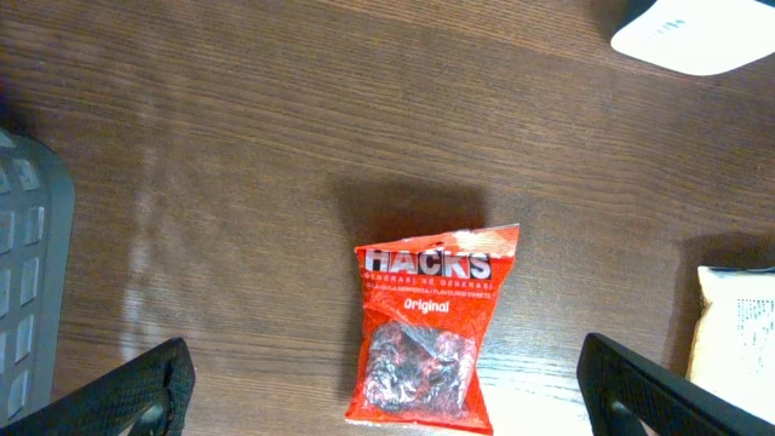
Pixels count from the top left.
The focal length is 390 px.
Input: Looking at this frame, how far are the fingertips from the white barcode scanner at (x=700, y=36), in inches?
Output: 11.5 inches.
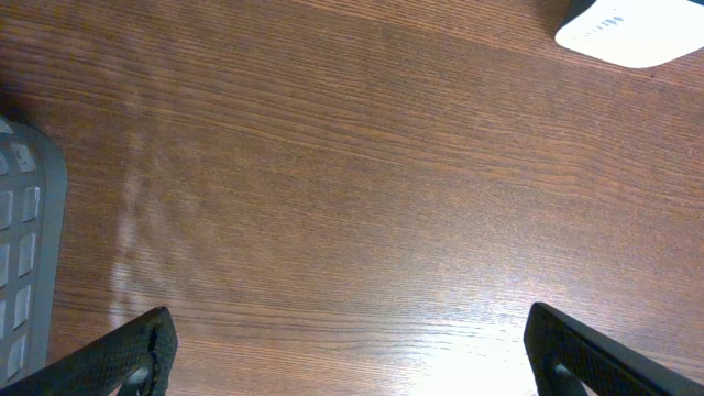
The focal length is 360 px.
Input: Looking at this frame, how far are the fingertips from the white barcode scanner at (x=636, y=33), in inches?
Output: 11.5 inches.
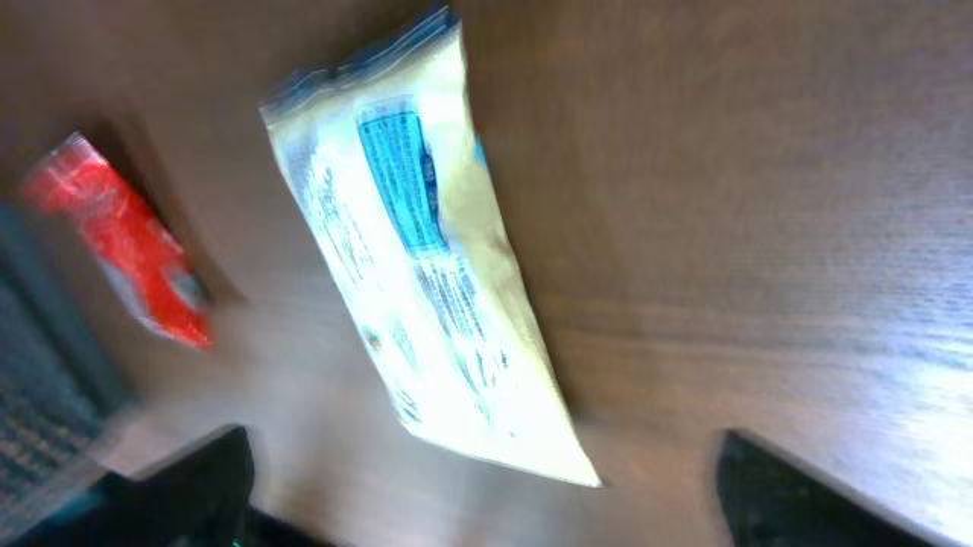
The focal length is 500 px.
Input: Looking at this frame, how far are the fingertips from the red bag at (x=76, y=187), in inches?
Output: 16.0 inches.
